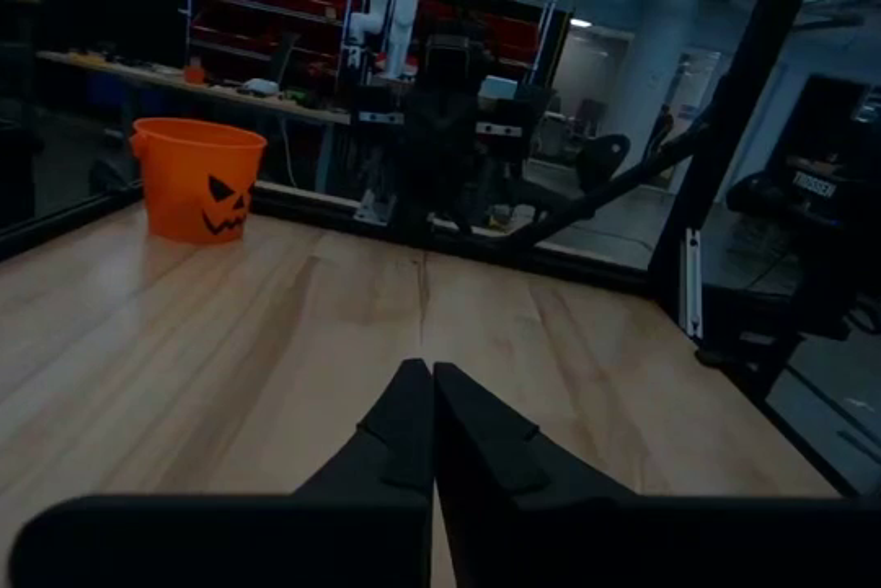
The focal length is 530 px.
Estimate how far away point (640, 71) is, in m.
3.947
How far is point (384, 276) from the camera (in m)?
0.622
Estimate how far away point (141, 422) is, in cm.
32.6
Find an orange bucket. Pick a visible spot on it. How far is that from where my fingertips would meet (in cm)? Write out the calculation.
Where the fingertips would meet: at (439, 391), depth ≈ 11.0 cm
Orange bucket: at (199, 155), depth ≈ 55.5 cm
Forward = object depth - fingertip depth = 55.5 - 11.0 = 44.5 cm
Right of the fingertips ≈ -21.1 cm
Down from the fingertips ≈ -16.9 cm
Total distance = sqrt(forward^2 + right^2 + down^2) = sqrt(44.5^2 + (-21.1)^2 + (-16.9)^2) = 52.1 cm
